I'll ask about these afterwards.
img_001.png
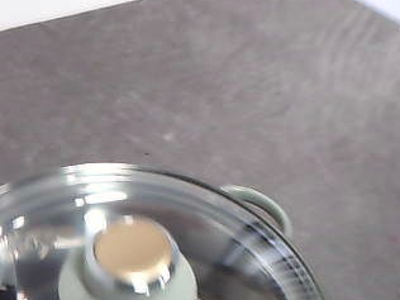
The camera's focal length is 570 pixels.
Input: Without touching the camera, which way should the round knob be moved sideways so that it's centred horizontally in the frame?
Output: right
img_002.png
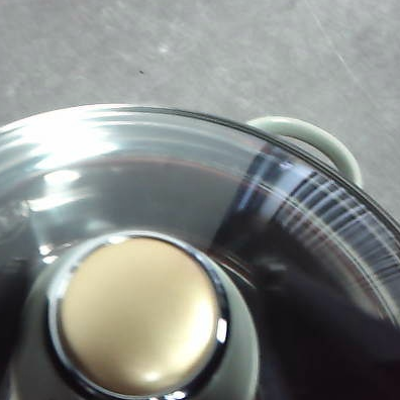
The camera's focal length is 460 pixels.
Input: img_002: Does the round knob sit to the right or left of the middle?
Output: left
